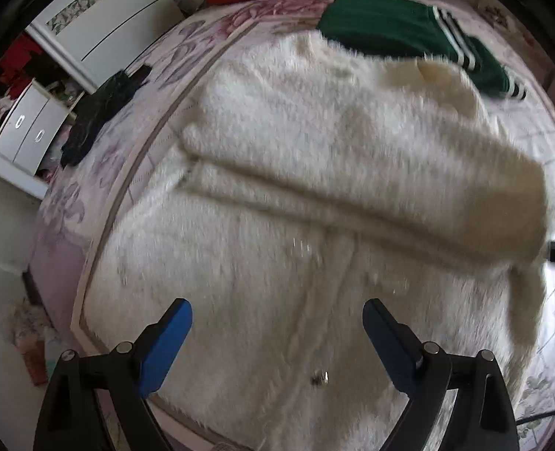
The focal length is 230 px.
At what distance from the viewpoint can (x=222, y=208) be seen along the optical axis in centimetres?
22.6

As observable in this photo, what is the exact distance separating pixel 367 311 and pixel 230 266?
13.2cm

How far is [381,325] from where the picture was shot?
8.3cm

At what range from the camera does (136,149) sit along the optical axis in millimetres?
325

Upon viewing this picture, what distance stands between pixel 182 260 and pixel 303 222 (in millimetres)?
126

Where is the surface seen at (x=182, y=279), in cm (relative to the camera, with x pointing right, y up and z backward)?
(-9.5, -5.3, -20.7)

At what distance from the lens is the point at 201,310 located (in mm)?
195

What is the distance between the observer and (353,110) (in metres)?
0.228

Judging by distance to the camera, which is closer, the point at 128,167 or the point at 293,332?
the point at 293,332

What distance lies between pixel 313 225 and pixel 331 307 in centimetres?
7.3

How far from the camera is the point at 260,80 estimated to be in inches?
10.46

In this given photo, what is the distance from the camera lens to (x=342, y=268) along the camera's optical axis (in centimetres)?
17.9

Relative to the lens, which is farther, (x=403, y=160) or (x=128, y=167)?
(x=128, y=167)

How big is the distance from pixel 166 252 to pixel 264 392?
0.565 ft

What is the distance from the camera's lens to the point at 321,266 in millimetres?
183

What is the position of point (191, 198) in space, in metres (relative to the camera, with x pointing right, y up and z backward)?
(-0.097, 0.031, -0.242)

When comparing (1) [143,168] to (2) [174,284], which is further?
(1) [143,168]

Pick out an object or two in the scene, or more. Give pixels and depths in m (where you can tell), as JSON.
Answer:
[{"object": "fluffy cream-white cardigan", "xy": [274, 214], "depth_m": 0.212}, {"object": "small metal clasp", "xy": [320, 379], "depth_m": 0.155}, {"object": "black garment", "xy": [101, 110], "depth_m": 0.414}, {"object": "bed", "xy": [548, 162]}]
